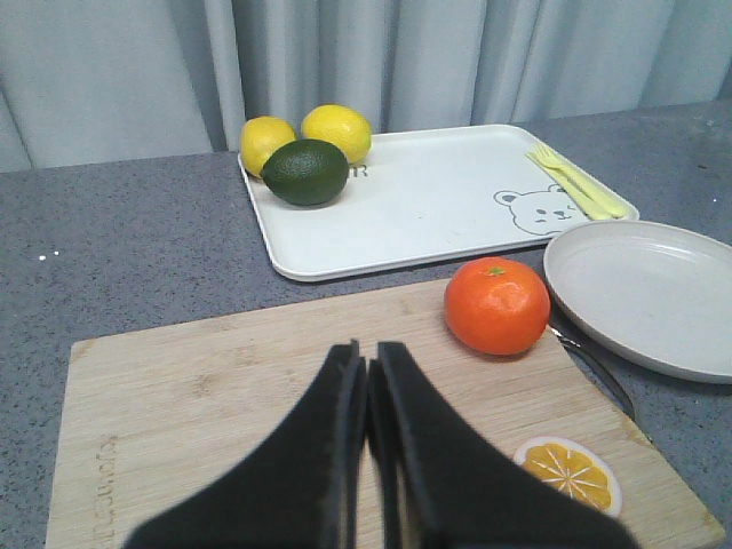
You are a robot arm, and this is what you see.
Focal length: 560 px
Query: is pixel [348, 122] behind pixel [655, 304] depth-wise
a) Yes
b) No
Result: a)
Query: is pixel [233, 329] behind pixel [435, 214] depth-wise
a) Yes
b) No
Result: b)
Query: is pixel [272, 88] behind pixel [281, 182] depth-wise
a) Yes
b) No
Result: a)
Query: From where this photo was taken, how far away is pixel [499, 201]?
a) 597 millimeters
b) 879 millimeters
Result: a)
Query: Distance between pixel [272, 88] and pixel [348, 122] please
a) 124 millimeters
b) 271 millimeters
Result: a)
